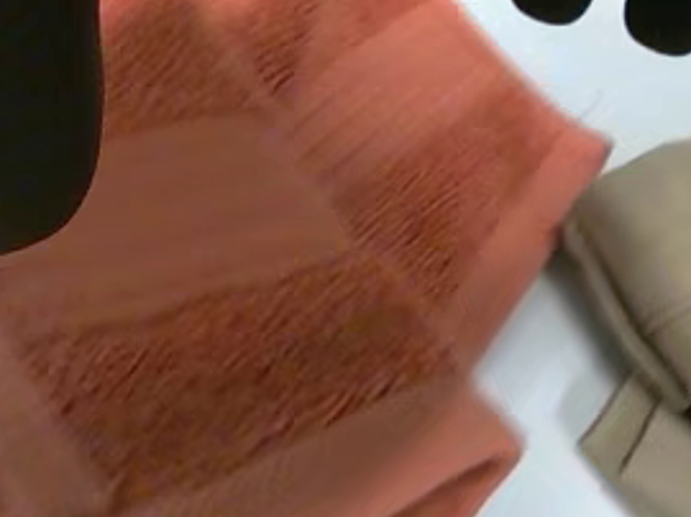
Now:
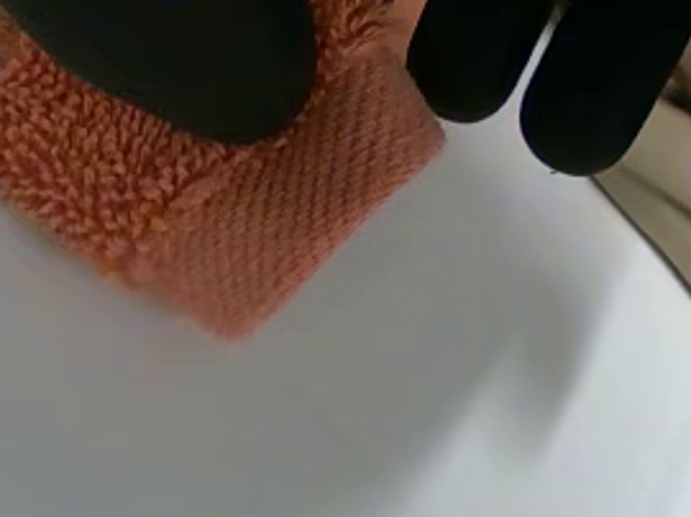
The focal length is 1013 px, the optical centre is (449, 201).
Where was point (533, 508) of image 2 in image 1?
out of view
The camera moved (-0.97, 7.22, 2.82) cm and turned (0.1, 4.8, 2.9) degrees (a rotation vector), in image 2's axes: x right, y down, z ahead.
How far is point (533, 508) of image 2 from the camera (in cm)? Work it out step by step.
In image 1: out of view, so can't triangulate
Depth ≈ 15.2 cm
